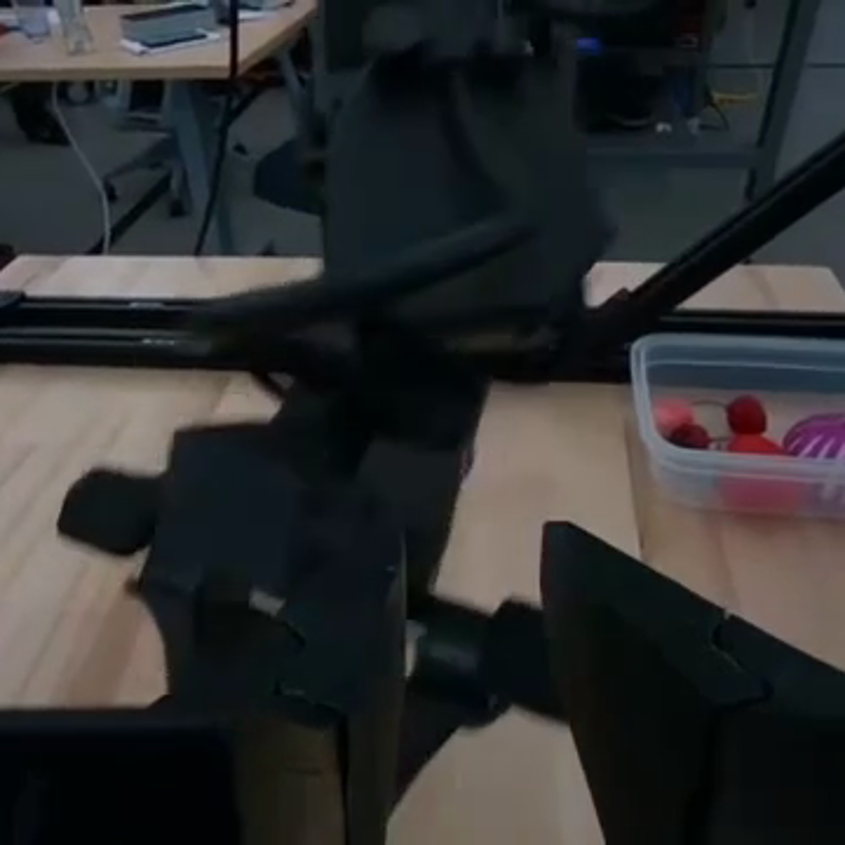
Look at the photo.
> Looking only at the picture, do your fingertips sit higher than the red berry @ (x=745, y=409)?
no
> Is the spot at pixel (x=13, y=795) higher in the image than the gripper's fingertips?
no
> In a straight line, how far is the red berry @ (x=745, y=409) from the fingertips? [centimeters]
41.1cm
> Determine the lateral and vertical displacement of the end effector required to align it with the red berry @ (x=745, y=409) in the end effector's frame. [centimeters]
19.9cm right, 9.3cm down
